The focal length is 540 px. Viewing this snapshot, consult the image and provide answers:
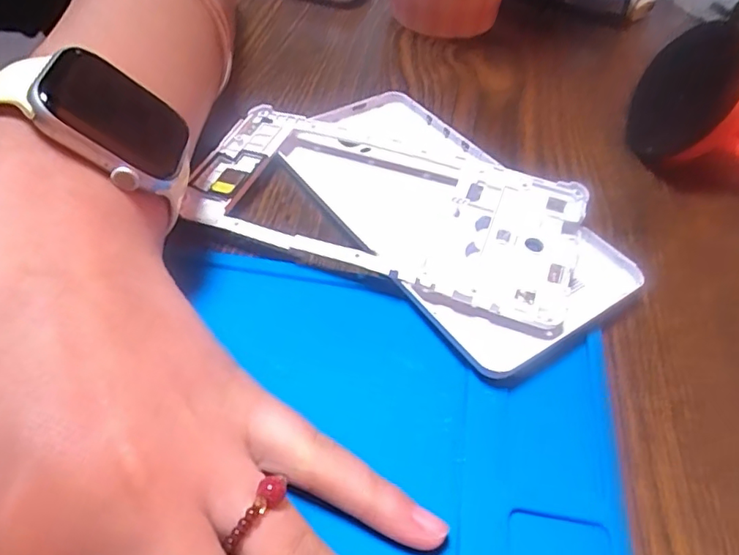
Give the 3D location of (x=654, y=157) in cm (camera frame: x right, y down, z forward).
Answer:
(12.1, -5.1, 22.9)

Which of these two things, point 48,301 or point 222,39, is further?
point 222,39

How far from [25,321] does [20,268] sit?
0.013 metres

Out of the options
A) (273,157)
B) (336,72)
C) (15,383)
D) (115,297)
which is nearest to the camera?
(15,383)

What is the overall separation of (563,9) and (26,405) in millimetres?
351

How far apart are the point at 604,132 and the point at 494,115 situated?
0.052m

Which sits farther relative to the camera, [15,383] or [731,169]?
[731,169]

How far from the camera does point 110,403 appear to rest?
0.368ft

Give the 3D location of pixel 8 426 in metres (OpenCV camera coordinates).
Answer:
(-0.069, 0.028, 0.103)

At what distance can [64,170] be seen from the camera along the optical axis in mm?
136

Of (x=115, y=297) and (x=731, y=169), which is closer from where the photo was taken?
(x=115, y=297)

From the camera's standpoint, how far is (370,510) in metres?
0.128

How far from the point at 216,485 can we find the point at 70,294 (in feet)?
0.177

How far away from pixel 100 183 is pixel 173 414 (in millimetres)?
65

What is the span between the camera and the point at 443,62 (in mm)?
281

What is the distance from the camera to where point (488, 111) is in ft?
0.865

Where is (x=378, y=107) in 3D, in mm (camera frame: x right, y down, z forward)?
(4, -80, 254)

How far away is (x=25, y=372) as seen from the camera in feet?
0.357

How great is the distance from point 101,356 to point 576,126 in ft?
0.734

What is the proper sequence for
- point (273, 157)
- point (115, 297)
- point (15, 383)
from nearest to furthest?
point (15, 383), point (115, 297), point (273, 157)

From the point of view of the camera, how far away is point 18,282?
0.117 m

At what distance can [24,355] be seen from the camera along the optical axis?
4.36 inches

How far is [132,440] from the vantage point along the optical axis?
4.29 inches
